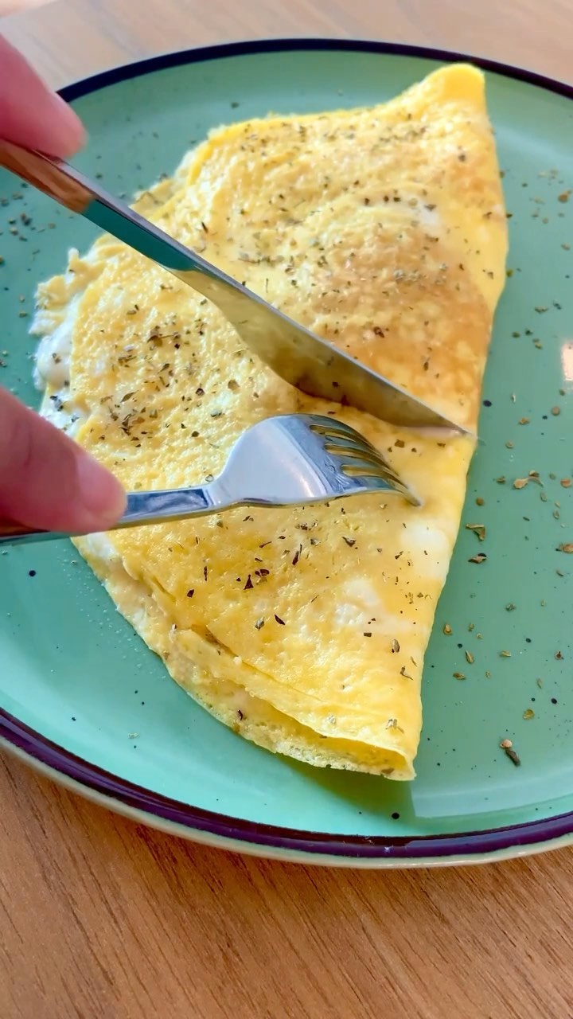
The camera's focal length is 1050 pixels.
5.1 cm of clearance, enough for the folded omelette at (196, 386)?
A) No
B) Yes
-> A
